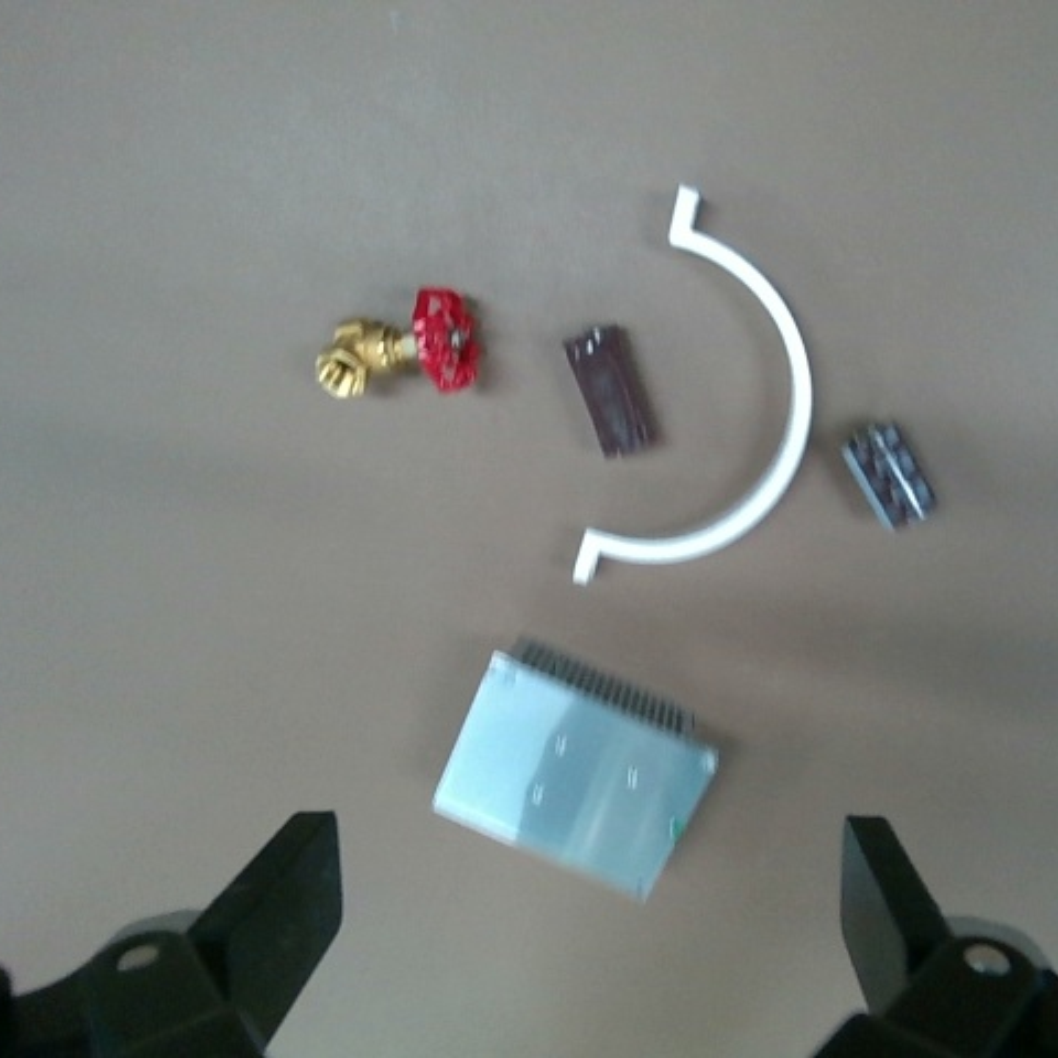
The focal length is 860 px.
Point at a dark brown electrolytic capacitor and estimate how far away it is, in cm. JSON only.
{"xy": [611, 391], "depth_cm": 42.9}
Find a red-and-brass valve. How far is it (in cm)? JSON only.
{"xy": [404, 353], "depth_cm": 41.7}
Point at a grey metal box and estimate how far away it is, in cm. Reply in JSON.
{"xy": [574, 770], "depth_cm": 45.6}
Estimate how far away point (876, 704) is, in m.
0.471
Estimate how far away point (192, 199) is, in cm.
43.6
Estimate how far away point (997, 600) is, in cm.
45.1
